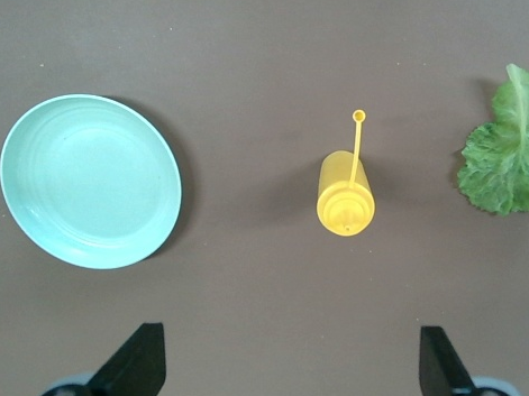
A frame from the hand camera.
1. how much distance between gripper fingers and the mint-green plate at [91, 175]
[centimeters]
42.0
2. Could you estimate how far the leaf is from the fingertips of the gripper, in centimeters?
38.0
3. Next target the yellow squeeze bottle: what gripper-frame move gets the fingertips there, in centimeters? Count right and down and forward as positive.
(+2.9, -2.0, +18.4)
